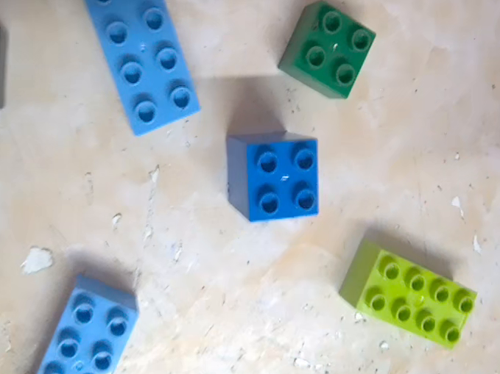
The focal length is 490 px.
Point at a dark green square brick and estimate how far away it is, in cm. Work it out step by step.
Pixel: (329, 45)
Opposite edges: (293, 32), (361, 66)
Apparent size = sqrt((361 - 293)^2 + (66 - 32)^2) = 76 px
Physical size ≈ 3.5 cm
Depth = focal length * physical size / apparent size = 490 * 3.5 / 76 = 22.6 cm
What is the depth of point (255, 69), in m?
0.238
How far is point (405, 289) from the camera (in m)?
0.251
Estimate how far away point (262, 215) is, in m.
0.208
